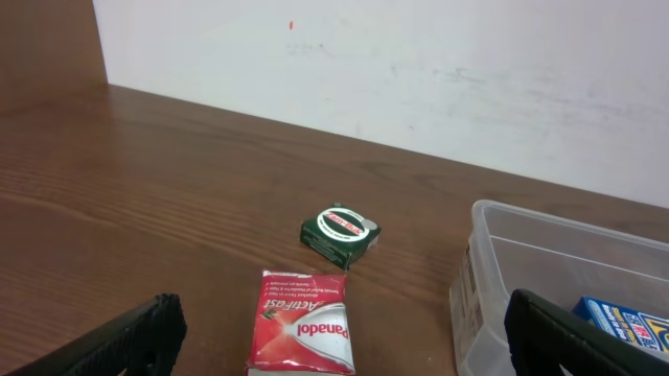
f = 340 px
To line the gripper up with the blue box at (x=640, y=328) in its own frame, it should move 26.1 cm right and 16.3 cm down.
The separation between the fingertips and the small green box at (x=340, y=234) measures 24.8 cm.
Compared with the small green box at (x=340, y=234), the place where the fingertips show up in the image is lower.
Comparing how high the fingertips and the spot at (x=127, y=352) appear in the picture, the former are higher.
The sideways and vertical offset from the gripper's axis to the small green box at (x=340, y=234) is 0.3 cm right and 12.0 cm down.
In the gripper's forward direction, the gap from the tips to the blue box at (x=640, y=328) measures 13.7 cm.
